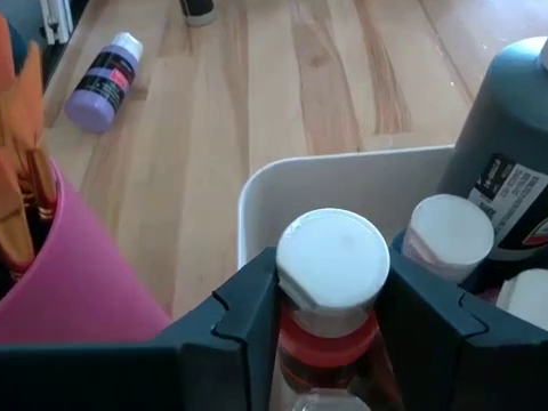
Do you think the point at 122,83 or the red bottle seen at 324,290 is closer to the camera?
=> The red bottle seen at 324,290
I'd like the distance from the camera to the point at 545,74.
=> 3.8 inches
The point at 282,67 vs the point at 498,272, which is nearer the lens?
=> The point at 498,272
